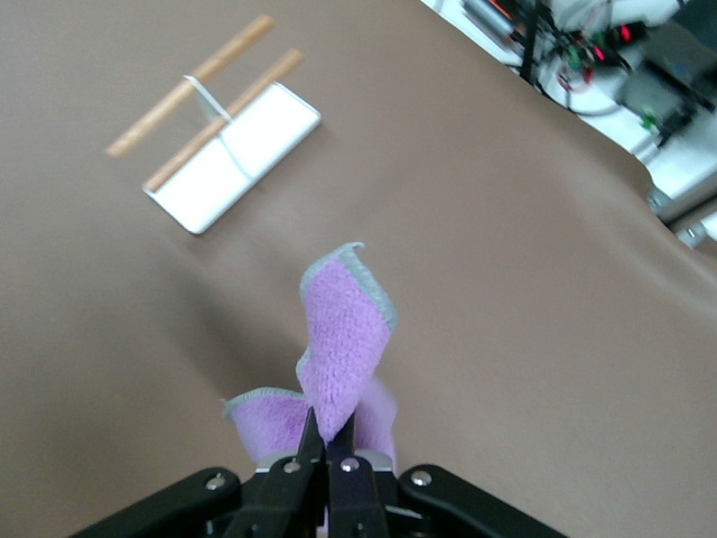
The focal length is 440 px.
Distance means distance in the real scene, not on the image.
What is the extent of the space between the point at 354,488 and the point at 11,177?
73.3 centimetres

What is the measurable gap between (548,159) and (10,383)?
749mm

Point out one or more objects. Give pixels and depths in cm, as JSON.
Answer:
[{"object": "towel", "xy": [343, 348], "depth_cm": 15.1}]

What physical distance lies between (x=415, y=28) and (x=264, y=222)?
39.6 centimetres

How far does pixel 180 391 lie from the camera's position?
0.512 m

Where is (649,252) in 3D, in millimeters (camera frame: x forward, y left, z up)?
(552, -370, 23)

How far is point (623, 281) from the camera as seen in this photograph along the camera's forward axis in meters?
0.543

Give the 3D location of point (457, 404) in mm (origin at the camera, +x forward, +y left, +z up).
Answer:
(502, -112, -155)

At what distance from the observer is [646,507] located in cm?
46.6

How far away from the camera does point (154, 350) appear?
52.9 centimetres

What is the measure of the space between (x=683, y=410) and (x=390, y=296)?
363 mm

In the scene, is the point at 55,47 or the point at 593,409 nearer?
the point at 593,409

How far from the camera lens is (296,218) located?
581 mm

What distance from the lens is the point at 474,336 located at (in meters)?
0.526

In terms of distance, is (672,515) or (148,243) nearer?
(672,515)

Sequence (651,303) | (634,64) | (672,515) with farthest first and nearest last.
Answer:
(634,64), (651,303), (672,515)

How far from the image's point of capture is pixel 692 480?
1.551 ft

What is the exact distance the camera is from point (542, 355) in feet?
1.697
